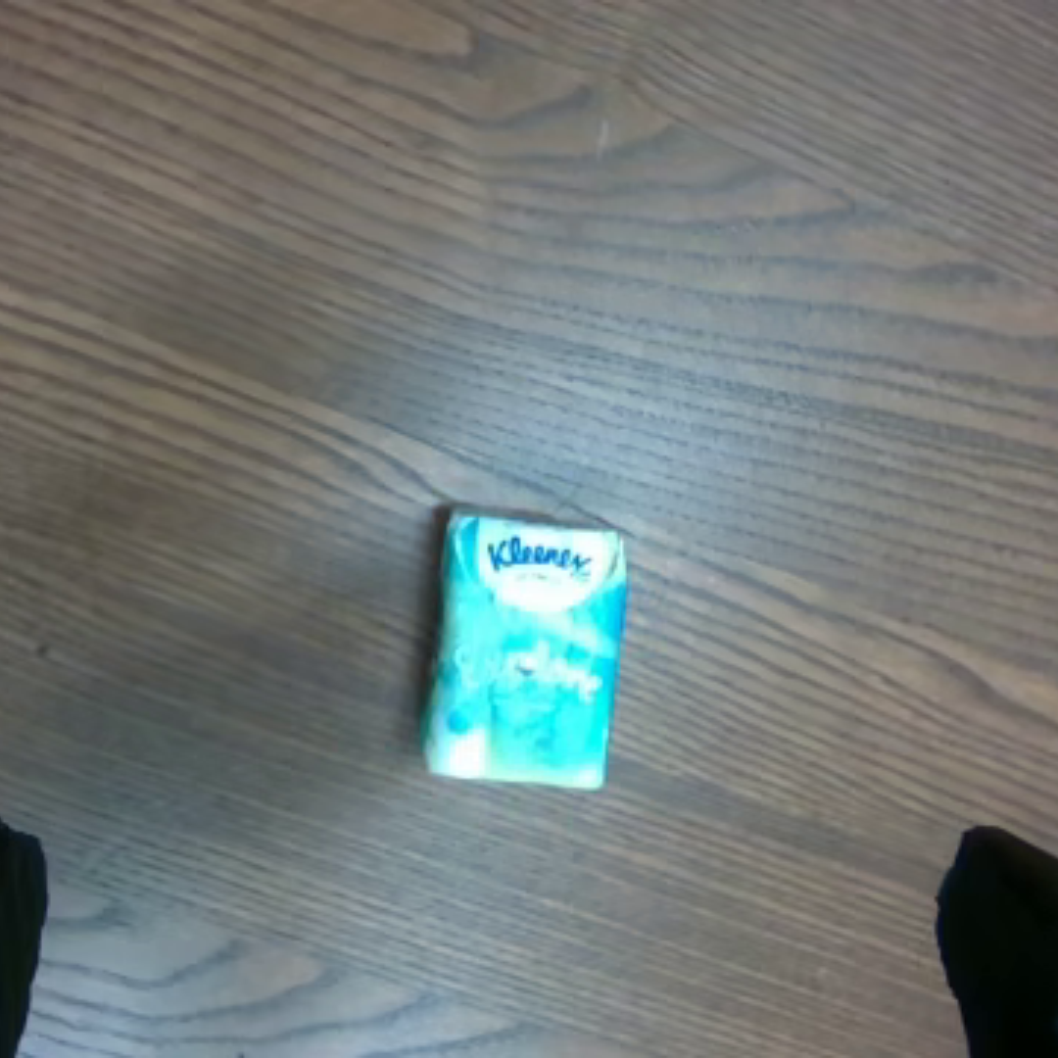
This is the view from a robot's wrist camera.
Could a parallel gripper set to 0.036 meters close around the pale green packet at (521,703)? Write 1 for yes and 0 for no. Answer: 0
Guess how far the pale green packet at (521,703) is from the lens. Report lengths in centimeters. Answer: 26.9 centimeters or so.
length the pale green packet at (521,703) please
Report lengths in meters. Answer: It's 0.074 meters long.
